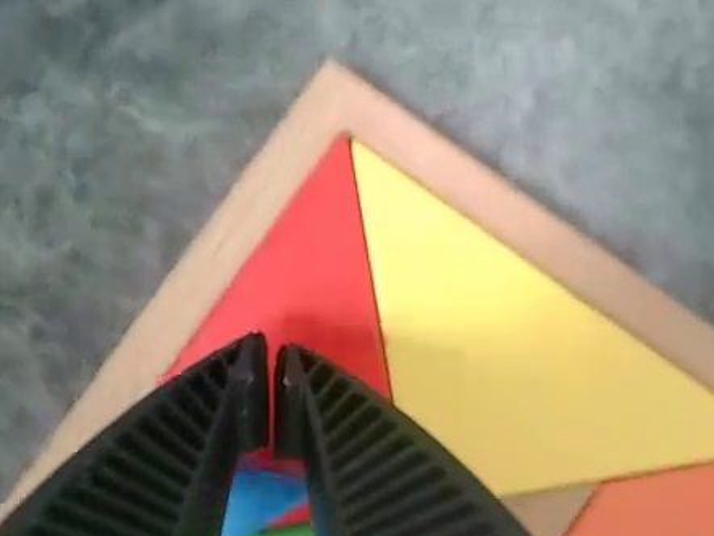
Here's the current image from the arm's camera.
1. What's the depth of the spot at pixel (25, 347) in this frame?
1) 67.3cm 2) 14.0cm 3) 30.6cm
2) 14.0cm
2. Find the distance between the spot at pixel (383, 378) and the camera.
1) 3.4cm 2) 13.5cm 3) 6.8cm
2) 13.5cm
3. How far does the spot at pixel (13, 5) lie from the point of view of this shot?
1) 5.3cm 2) 8.6cm 3) 22.7cm 4) 14.0cm
4) 14.0cm
4. I'd like the distance from the camera to the spot at pixel (697, 517).
1) 21.8cm 2) 8.7cm 3) 13.8cm
3) 13.8cm
5. In the actual world, the spot at pixel (383, 378) is how far from the spot at pixel (13, 5)?
1) 10.2cm 2) 18.5cm
1) 10.2cm
6. The spot at pixel (25, 347) and the spot at pixel (315, 44): distance?
1) 3.9cm 2) 17.3cm 3) 1.9cm 4) 8.2cm
4) 8.2cm
7. Please report the distance between the lens and the spot at pixel (436, 108).
1) 7.8cm 2) 4.3cm 3) 2.3cm 4) 14.5cm
4) 14.5cm
8. Give an estimate of the distance between the spot at pixel (698, 472) and the spot at pixel (697, 517).
0.8cm
